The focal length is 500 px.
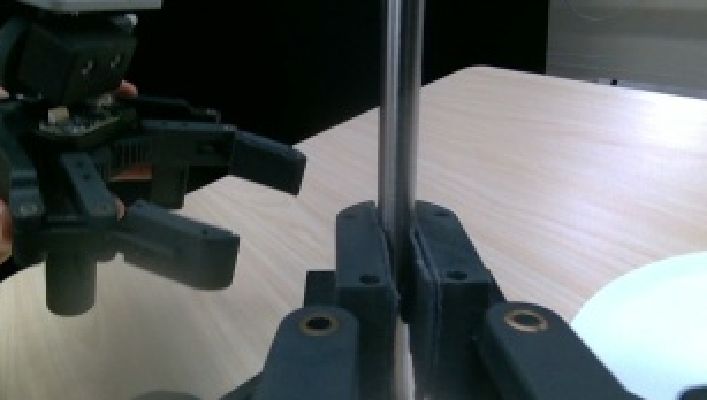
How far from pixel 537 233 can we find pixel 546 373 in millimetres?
297

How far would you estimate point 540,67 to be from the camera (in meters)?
1.27

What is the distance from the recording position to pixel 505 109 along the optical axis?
52.3cm

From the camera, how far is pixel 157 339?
12.85 inches

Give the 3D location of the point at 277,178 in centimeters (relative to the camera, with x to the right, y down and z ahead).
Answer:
(-3.9, -1.1, 26.0)

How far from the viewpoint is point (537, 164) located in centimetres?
41.5

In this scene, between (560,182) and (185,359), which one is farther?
(560,182)

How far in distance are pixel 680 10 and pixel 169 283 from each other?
144.6 cm

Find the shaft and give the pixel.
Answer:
(397, 111)

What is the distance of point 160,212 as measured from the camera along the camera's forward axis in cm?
17.2

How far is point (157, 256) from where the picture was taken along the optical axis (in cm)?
16.9

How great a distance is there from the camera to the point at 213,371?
11.44 inches

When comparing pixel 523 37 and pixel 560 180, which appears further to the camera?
pixel 523 37

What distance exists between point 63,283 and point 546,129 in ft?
1.33

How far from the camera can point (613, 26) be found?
1428 mm

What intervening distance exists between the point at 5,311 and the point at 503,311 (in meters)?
0.45

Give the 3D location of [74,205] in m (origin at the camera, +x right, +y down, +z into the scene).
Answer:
(-0.100, 0.002, 0.178)

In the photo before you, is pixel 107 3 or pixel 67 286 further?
pixel 67 286
